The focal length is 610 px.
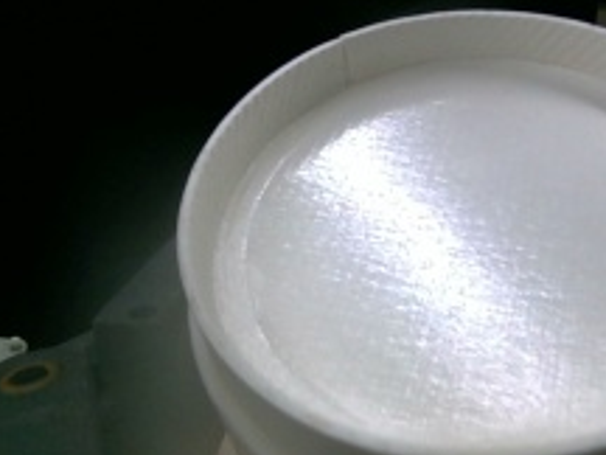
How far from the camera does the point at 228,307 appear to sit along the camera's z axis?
7.6 cm

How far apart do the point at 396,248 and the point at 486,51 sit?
4.4 cm

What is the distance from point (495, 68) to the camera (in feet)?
0.315

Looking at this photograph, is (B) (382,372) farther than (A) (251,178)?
No

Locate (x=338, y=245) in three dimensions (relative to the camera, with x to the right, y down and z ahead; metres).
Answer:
(0.005, 0.002, 0.081)

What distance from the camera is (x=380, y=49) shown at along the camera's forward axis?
99 mm

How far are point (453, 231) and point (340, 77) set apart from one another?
33mm

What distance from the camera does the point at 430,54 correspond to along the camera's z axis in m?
0.103

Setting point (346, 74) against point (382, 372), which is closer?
point (382, 372)

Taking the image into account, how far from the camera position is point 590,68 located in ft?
0.291

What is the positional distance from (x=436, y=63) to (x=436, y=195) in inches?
1.21

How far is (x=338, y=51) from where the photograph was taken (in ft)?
0.312

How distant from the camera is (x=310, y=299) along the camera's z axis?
7.6 centimetres

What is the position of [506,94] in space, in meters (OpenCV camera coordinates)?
(0.032, -0.021, 0.091)

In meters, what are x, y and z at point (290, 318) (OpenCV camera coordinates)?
(-0.001, 0.011, 0.075)

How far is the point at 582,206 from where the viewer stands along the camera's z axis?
0.077 metres

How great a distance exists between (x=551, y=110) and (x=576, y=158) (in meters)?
0.010

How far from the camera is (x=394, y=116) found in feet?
0.303

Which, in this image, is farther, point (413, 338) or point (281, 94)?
point (281, 94)
